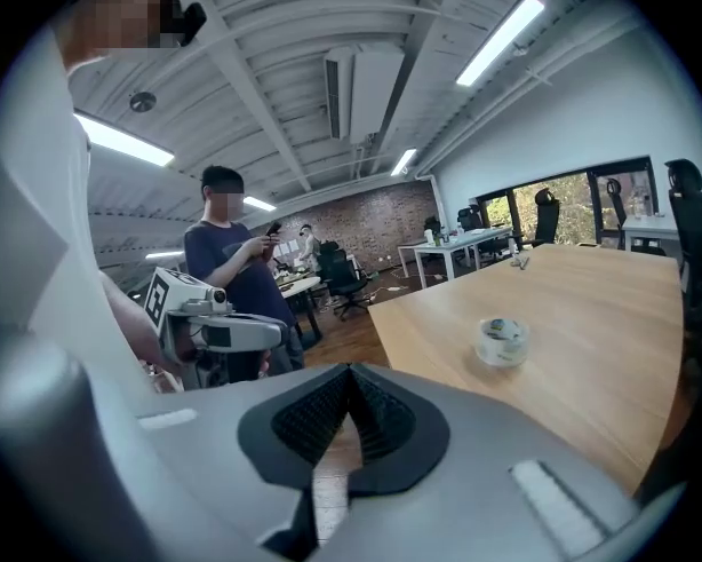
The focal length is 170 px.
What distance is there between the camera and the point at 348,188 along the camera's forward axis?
4.089m

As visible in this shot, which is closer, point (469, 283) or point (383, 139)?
point (469, 283)

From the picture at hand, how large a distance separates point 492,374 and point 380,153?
3.816 meters

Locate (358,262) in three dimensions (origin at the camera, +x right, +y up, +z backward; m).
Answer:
(0.205, 0.504, -4.712)

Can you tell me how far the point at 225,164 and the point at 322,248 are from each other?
214.6 cm

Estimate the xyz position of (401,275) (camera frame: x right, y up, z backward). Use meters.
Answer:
(1.146, 0.128, -3.798)

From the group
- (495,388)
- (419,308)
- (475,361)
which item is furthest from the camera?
(419,308)

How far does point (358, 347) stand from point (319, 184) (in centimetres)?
404.4

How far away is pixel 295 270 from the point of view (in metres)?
3.548

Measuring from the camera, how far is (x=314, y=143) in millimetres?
2424

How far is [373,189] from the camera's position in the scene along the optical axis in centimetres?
433.6

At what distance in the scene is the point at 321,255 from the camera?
2653 millimetres

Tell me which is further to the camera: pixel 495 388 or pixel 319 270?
pixel 319 270

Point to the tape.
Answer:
(502, 339)

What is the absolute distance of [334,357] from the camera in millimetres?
1649

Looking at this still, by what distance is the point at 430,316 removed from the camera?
490 millimetres

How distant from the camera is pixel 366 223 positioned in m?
4.541

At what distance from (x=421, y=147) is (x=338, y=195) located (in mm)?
2349
